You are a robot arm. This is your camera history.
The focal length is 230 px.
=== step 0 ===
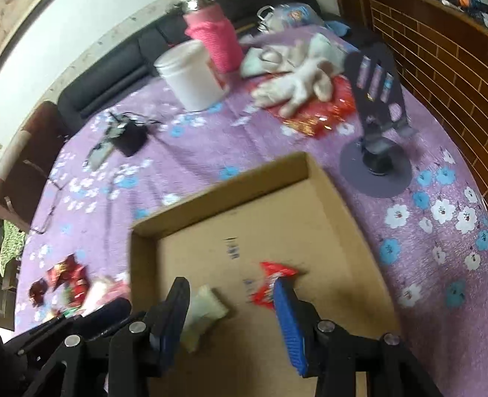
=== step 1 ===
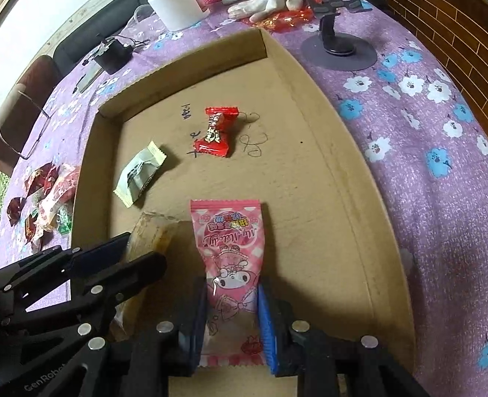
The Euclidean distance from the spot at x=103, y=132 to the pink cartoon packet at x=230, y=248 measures two hundred ten millimetres.
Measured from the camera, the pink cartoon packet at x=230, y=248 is one hundred twenty-one millimetres away.
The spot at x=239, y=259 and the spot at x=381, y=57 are two hundred thirty-six millimetres apart.
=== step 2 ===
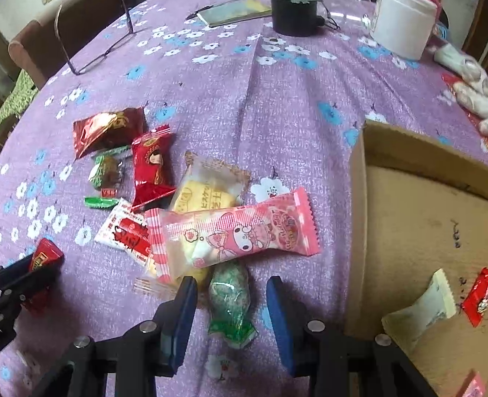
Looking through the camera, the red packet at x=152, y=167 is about one hundred forty-nine millimetres away.
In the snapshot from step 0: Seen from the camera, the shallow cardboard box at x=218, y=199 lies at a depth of two hundred twenty-six millimetres.
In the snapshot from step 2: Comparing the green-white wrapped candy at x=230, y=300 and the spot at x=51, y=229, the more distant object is the spot at x=51, y=229.
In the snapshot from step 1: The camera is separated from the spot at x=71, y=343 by fifty-five millimetres.
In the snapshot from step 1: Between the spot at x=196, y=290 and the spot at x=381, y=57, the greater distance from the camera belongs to the spot at x=381, y=57.
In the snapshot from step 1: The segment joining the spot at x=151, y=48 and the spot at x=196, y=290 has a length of four hundred four millimetres.
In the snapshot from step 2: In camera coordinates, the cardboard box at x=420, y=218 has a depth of one hundred thirty-one millimetres.
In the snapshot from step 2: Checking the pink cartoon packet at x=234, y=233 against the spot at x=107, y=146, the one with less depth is the pink cartoon packet at x=234, y=233.
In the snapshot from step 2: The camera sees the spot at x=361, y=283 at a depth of ninety-one millimetres.
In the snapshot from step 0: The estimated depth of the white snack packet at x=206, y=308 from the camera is one hundred seventy-seven millimetres.
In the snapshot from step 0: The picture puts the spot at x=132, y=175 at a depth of three hundred thirty-eight millimetres.
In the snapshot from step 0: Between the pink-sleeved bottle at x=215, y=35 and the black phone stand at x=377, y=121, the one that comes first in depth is the black phone stand.
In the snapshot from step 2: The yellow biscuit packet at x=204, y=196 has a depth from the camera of one hundred thirty-nine millimetres.
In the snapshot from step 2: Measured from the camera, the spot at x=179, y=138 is one hundred seventy-five millimetres away.
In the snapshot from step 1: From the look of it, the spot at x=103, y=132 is two hundred eighteen millimetres from the camera.
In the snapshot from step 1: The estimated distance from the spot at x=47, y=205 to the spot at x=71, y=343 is two hundred thirty-eight millimetres.
